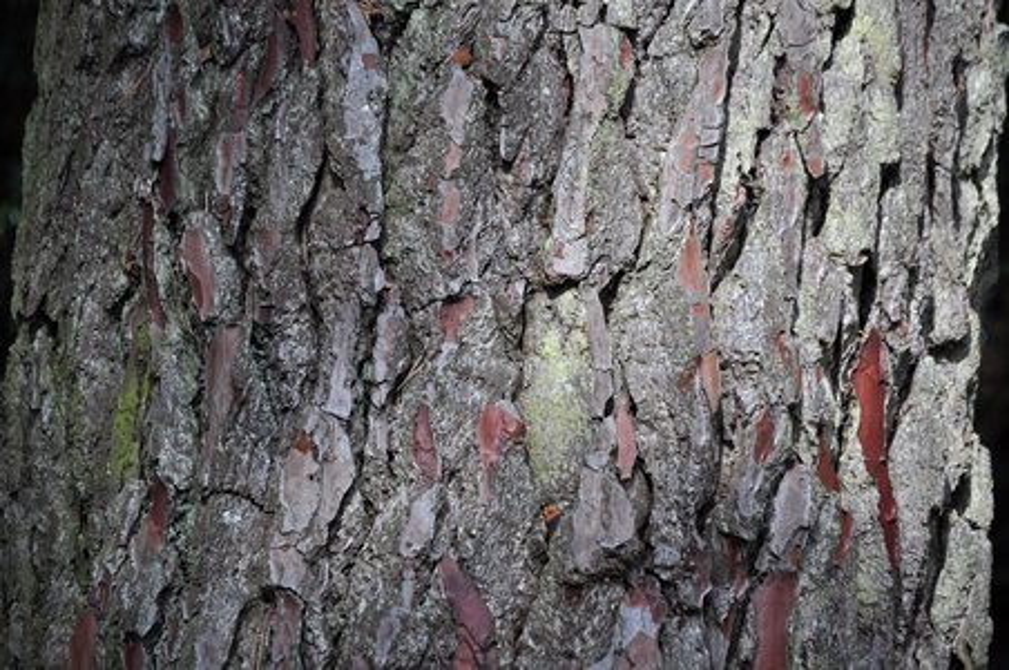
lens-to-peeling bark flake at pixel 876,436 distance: 1.3 m
